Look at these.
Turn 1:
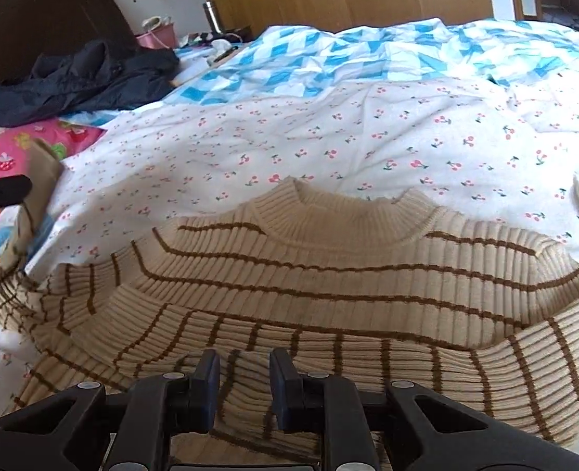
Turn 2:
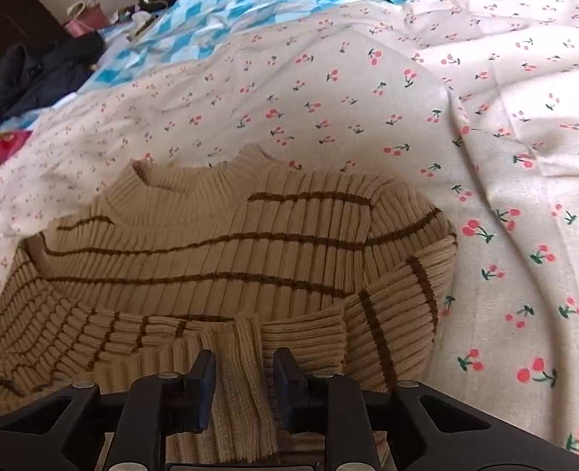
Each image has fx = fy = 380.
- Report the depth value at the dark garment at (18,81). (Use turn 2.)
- 79.0 cm
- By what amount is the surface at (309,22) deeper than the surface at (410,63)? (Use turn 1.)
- 143.4 cm
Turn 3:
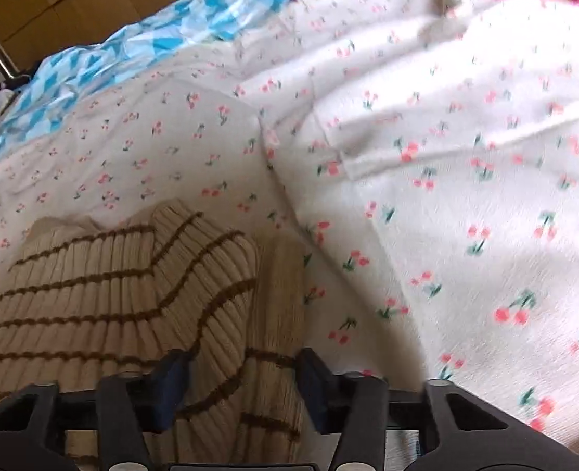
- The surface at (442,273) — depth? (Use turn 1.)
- 24.5 cm
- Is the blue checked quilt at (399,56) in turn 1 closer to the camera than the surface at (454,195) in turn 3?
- No
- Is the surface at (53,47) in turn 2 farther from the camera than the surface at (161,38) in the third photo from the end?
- No
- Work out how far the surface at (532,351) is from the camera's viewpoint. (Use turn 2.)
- 13.9 cm
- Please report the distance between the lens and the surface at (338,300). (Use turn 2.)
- 19.2 cm
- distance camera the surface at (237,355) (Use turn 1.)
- 22.1 cm
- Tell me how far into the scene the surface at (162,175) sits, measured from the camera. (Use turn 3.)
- 29.4 cm
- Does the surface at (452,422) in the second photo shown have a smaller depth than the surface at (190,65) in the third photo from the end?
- Yes
